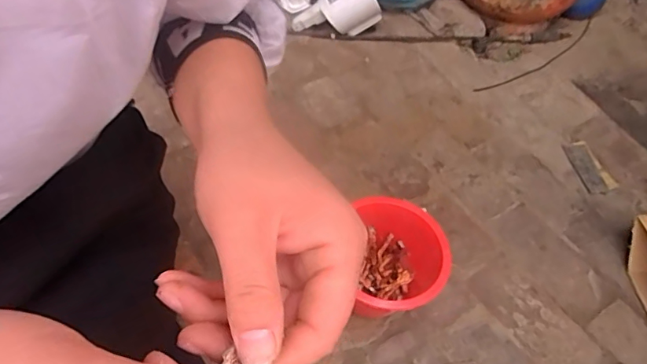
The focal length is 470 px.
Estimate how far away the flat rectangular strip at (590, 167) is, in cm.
100.4
